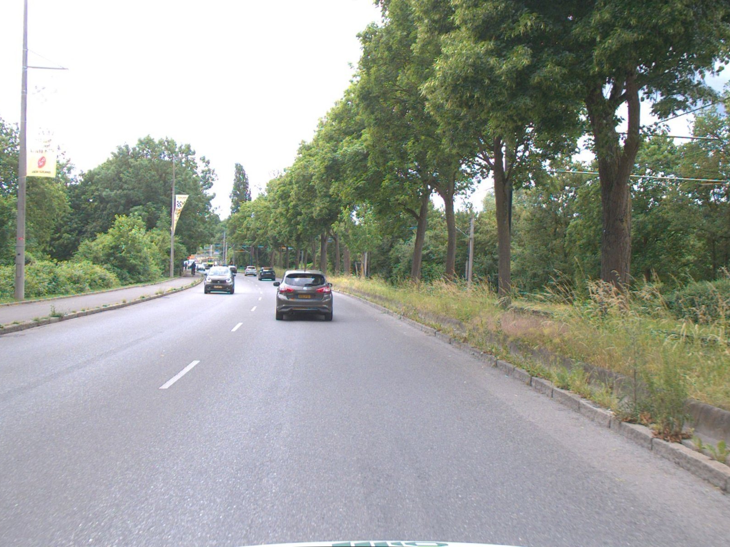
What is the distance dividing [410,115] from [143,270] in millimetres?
35286

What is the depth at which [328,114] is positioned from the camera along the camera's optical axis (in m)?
31.8

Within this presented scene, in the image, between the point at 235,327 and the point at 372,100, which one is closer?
the point at 235,327

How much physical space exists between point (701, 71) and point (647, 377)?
5571 millimetres

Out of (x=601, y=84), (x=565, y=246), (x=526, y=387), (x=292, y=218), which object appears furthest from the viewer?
(x=292, y=218)

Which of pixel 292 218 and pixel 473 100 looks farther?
pixel 292 218

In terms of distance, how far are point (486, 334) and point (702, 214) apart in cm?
3018

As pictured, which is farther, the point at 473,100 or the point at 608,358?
the point at 473,100

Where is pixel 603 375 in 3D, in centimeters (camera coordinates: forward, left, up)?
(896, -288, -118)

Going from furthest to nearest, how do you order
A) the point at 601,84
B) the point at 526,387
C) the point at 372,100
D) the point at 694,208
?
the point at 694,208 → the point at 372,100 → the point at 601,84 → the point at 526,387

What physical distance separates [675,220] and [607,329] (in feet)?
107

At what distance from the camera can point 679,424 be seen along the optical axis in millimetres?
6591

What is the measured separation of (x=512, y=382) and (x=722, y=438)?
14.3ft

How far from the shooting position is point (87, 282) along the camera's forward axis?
35.5m

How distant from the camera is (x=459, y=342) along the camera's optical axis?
51.6 feet

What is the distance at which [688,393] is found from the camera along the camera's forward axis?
7.08 meters

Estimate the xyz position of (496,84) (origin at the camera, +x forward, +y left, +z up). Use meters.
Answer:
(10.57, -1.88, 2.58)

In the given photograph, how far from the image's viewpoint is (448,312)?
19.9m

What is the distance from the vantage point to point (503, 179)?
75.9 ft

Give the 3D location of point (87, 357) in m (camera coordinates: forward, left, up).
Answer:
(12.66, 4.80, -1.39)

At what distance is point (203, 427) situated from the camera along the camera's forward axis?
23.6 feet

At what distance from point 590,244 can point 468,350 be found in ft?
120

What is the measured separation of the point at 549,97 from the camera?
35.8 ft
